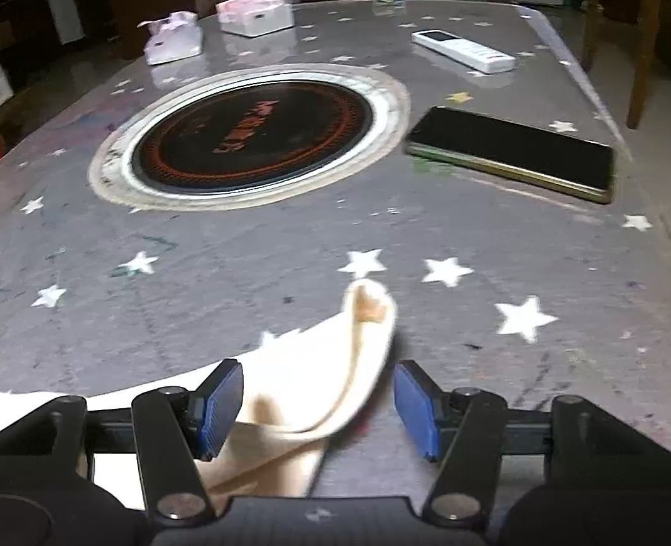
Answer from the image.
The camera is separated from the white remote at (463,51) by 49 cm.
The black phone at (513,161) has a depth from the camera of 31 cm.
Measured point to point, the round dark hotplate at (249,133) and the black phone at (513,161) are 24 cm apart.
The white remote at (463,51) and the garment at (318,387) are 46 cm apart.
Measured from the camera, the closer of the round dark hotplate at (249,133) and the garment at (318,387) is the garment.
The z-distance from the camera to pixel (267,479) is 16 cm.
